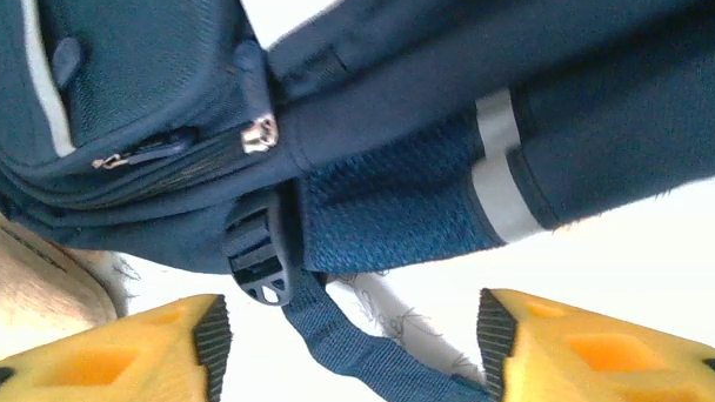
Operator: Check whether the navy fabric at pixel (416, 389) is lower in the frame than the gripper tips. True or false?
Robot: True.
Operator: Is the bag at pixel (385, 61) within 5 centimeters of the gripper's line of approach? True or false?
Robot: True.
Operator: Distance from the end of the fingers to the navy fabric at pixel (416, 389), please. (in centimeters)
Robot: About 9.3 centimeters straight-line.
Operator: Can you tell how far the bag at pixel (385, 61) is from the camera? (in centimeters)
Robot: The bag at pixel (385, 61) sits about 13.7 centimeters away.
